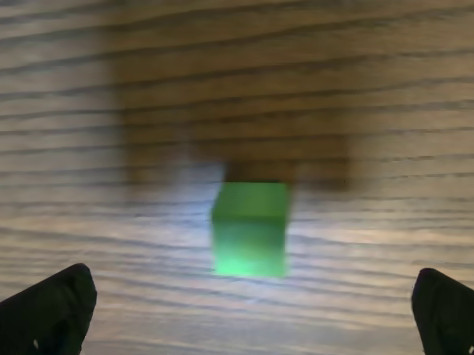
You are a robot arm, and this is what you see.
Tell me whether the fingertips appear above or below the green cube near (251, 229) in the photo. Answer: below
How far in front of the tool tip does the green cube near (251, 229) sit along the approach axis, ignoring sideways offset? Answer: ~0.7 in
